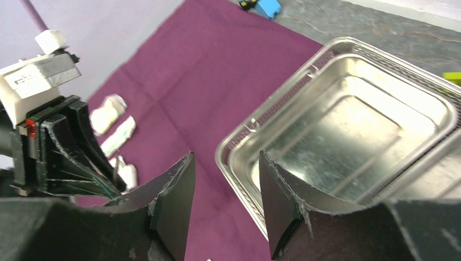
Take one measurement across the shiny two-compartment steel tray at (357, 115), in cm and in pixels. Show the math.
Real size ~ 17.2 cm
Opposite edges: (289, 79), (383, 188)
Apparent size = sqrt((383 - 289)**2 + (188 - 79)**2) = 144 px
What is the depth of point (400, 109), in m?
0.298
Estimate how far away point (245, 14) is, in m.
0.538
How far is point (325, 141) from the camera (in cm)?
33.2
